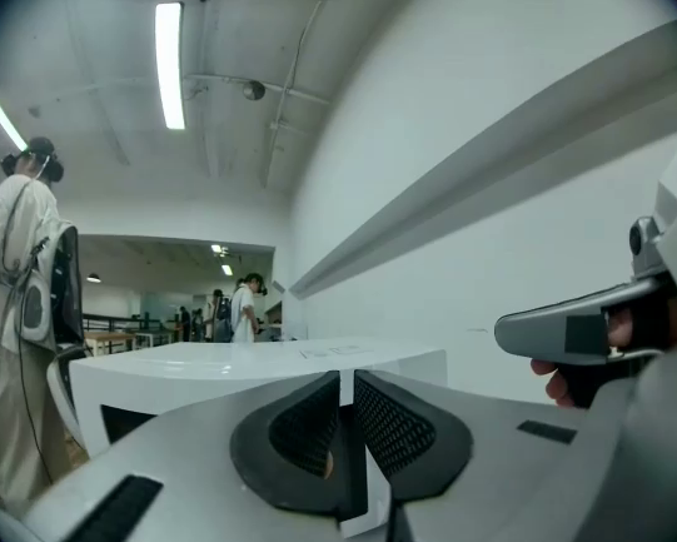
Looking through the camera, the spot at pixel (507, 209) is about 0.43 m away.
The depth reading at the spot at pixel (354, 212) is 0.95 m.
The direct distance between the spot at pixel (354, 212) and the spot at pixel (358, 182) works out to 0.16 m.
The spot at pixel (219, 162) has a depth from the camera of 2.29 m.
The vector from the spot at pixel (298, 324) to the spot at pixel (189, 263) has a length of 3.60 m.
